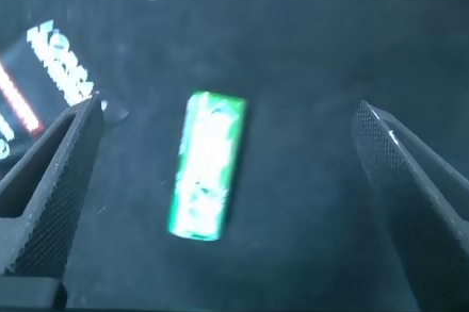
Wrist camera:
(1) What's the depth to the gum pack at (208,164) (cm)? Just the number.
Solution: 19.5
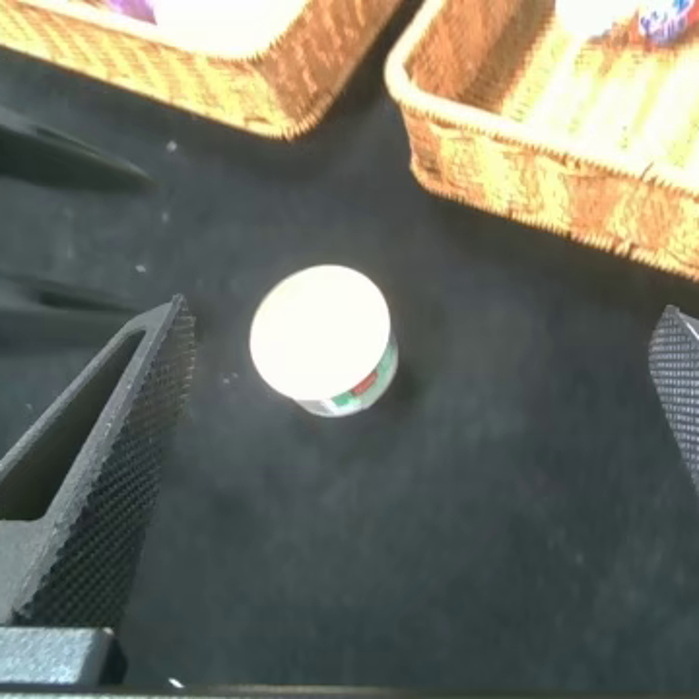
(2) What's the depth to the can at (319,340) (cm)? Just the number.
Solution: 29.3
